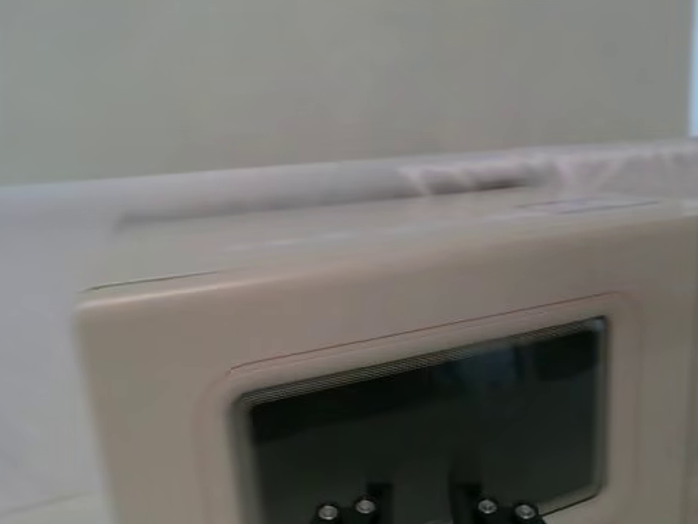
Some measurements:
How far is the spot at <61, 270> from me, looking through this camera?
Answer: ~49.8 cm
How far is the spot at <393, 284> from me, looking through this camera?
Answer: ~25.9 cm
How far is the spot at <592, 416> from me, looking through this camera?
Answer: ~32.7 cm
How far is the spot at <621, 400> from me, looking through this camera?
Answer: ~32.7 cm
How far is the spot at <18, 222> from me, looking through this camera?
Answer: ~48.1 cm
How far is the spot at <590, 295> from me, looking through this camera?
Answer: ~30.3 cm
